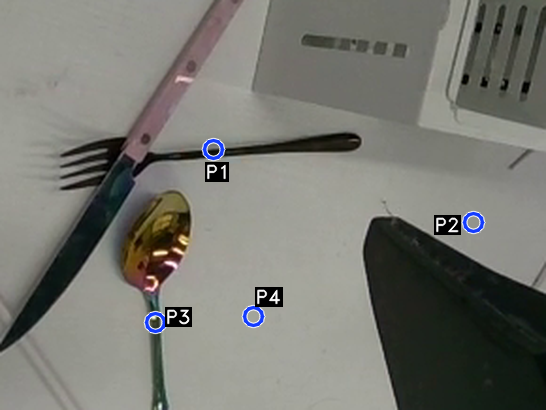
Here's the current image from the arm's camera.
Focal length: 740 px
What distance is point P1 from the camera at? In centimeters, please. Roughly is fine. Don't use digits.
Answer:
forty-two centimetres
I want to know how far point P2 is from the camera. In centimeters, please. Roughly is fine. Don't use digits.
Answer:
fifty-eight centimetres
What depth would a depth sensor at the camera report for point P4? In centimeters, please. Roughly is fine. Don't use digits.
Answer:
forty-seven centimetres
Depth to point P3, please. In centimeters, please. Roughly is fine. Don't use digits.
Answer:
forty-two centimetres
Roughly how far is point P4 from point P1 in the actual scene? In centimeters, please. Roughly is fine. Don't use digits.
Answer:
twelve centimetres
